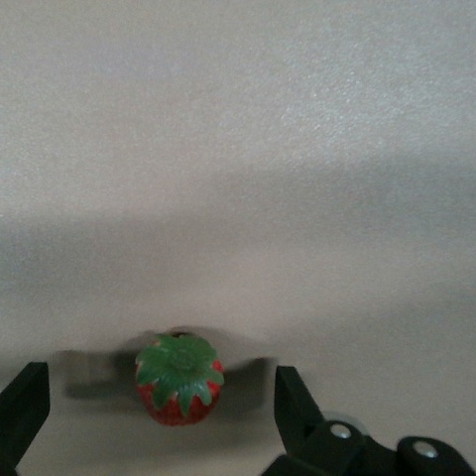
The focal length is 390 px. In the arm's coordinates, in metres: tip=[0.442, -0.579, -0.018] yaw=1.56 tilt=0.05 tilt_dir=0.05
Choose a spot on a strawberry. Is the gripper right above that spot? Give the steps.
Strawberry: pixel (179, 369)
Where the gripper would land: (162, 387)
Error right in the image ≈ 0.009 m
Error up in the image ≈ 0.022 m
Image right, in the arm's axes = (cos(yaw), sin(yaw)) = (cos(1.56), sin(1.56)) = (0.011, 1.000)
Image up, in the arm's axes = (-sin(yaw), cos(yaw)) = (-1.000, 0.011)
Move = error right × image right + error up × image up = 0.009 × (0.011, 1.000) + 0.022 × (-1.000, 0.011) = (-0.022, 0.009) m
Goal = tip + move = (0.442, -0.579) + (-0.022, 0.009) = (0.420, -0.570) m
Distance to move = √((-0.022)² + 0.009²) = 0.024 m
Lined up (within 0.02 m)? 0.024 ≥ 0.02, so no
